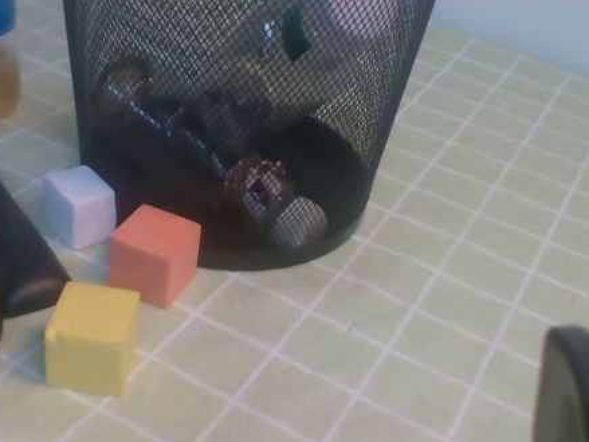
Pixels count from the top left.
What's the distance from my viewpoint to the spot at pixel [447, 370] in m?
Answer: 0.438 metres
What's the distance from my viewpoint to the spot at pixel [176, 207] in m?
Answer: 0.459 metres
What's the distance from my viewpoint to the spot at pixel [588, 216] in m?
Answer: 0.585 metres
What's the distance from my viewpoint to the spot at pixel [464, 253] in m?
Answer: 0.527 metres
What's the distance from my viewpoint to the spot at pixel [287, 43] in m?
Answer: 0.408 metres
